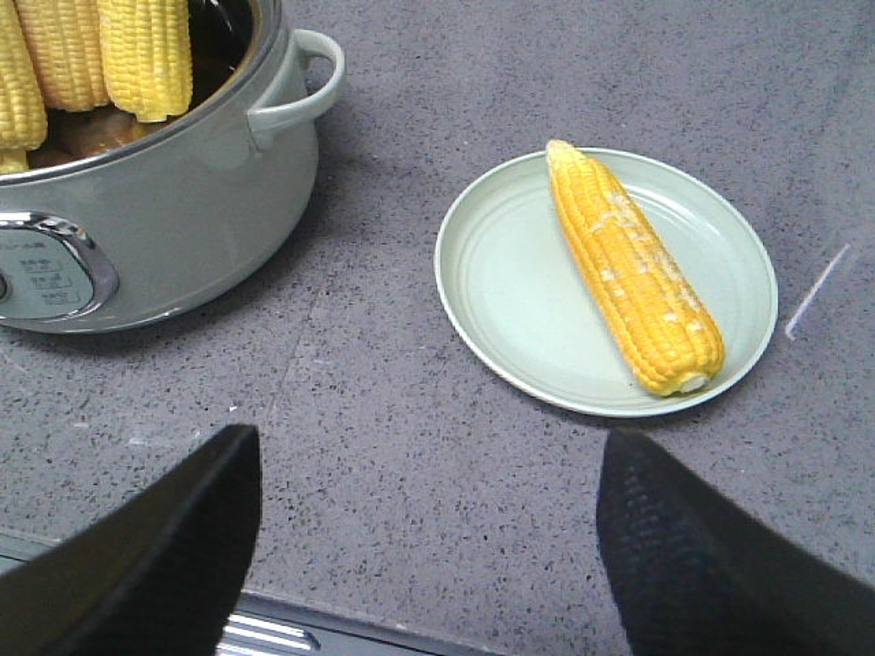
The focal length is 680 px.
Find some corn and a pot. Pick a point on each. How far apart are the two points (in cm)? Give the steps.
Corn: at (666, 335), depth ≈ 34.3 cm
Pot: at (131, 233), depth ≈ 32.0 cm
Gap across the image ≈ 26.4 cm
Depth gap = 34.3 - 32.0 = 2.3 cm
Distance = sqrt(gap across the image^2 + depth gap^2) = sqrt(26.4^2 + 2.3^2) = 26.5 cm
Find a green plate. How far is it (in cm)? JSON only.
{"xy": [514, 297], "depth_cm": 40.7}
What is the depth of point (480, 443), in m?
0.361
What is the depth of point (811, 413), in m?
0.375
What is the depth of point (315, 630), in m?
0.314
